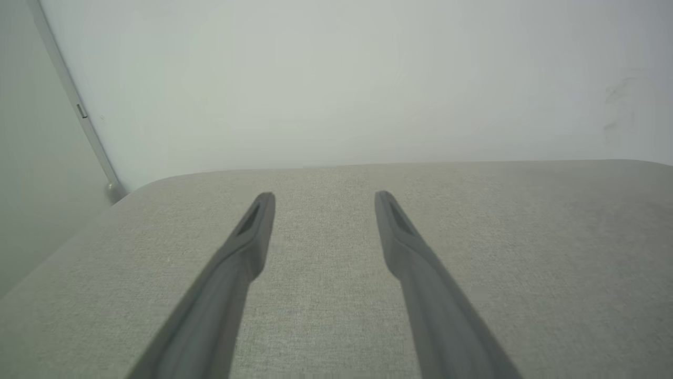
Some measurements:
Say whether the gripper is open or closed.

The gripper is open, with a gap between its two fingers.

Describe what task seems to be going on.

No clear task is visible, as the gripper is just facing an empty grey surface.

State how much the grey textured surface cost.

Can't tell from the photo.

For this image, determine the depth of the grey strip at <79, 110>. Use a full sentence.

In camera coordinates, the grey strip at <79, 110> has a depth of 65.6 cm.

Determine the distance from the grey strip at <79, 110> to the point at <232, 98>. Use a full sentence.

In the real scene, the grey strip at <79, 110> and the point at <232, 98> are separated by 42.8 cm, point to point.

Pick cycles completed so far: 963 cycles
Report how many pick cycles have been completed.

963 cycles

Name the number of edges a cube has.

A cube has 12 edges.

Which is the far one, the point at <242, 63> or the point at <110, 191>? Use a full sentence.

Measured from the camera, the farther of the point at <242, 63> and the point at <110, 191> is the point at <110, 191>.

